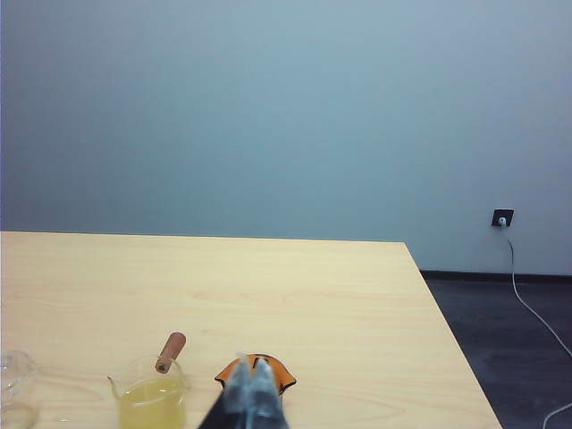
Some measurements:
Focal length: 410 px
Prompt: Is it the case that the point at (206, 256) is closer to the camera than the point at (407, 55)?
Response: Yes

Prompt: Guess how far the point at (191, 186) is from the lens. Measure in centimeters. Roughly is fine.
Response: 188 cm

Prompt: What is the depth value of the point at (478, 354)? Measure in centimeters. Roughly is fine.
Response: 163 cm

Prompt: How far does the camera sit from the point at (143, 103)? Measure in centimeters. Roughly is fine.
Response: 173 cm

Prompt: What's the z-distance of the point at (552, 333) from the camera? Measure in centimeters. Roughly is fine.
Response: 176 cm

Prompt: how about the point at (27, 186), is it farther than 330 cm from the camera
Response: No

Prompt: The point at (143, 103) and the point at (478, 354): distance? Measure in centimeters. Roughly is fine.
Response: 172 cm

